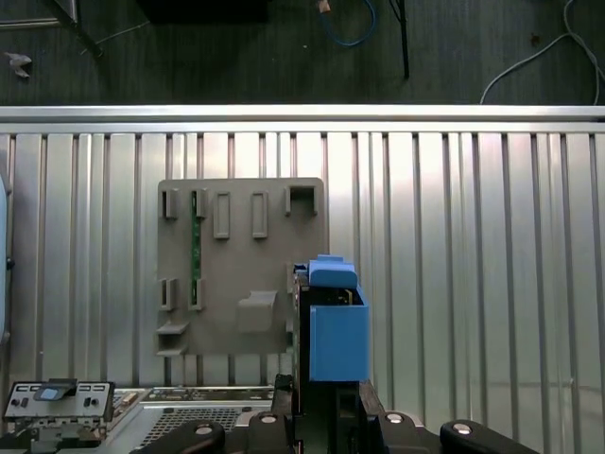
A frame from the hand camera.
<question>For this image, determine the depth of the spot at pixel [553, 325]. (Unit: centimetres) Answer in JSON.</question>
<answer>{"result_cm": 47.8}</answer>
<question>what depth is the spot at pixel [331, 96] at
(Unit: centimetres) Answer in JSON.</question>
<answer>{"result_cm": 130.2}</answer>
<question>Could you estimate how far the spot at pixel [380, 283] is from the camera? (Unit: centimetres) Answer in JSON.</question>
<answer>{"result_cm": 47.5}</answer>
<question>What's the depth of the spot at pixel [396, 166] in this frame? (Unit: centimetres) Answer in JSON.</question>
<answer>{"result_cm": 48.1}</answer>
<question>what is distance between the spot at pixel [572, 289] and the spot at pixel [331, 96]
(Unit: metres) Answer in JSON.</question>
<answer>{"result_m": 1.017}</answer>
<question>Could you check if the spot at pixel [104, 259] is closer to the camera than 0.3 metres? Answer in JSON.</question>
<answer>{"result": false}</answer>
